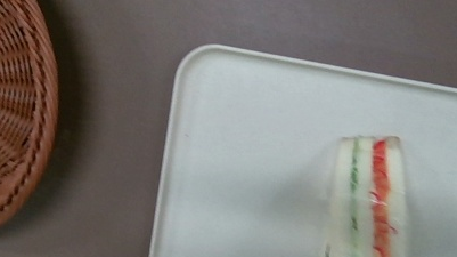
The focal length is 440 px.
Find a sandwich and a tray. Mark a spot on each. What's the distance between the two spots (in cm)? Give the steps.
Sandwich: at (367, 229), depth ≈ 34.1 cm
Tray: at (238, 206), depth ≈ 39.9 cm
Offset across the image ≈ 10.0 cm
Depth offset = 39.9 - 34.1 = 5.8 cm
Straight-line distance = √(offset across the image² + depth offset²) = √(10.0² + 5.8²) = 11.6 cm
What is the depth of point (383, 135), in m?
0.36
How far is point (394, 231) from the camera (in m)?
0.34
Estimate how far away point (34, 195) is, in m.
0.43
